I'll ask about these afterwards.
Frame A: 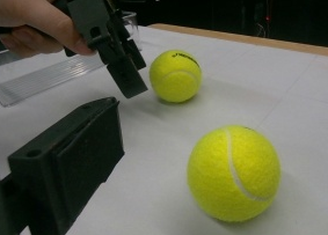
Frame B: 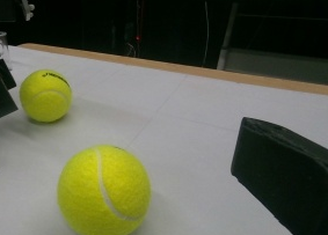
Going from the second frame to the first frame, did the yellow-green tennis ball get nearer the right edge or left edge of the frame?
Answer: right edge
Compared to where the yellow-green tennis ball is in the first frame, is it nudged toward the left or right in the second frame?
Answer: left
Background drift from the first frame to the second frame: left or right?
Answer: left
